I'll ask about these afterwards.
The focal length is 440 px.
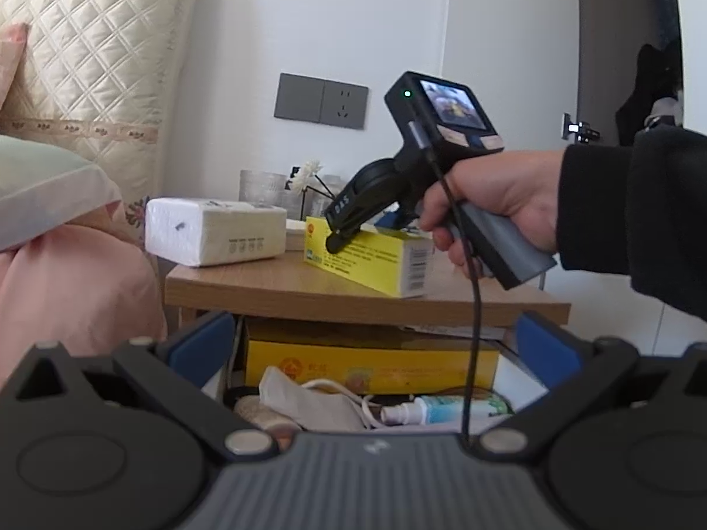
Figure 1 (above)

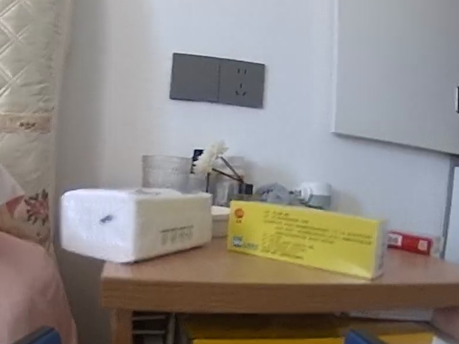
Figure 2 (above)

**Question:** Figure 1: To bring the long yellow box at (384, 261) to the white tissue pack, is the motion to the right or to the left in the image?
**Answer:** left

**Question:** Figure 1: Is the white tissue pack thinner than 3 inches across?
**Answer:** yep

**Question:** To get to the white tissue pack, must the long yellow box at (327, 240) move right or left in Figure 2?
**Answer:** left

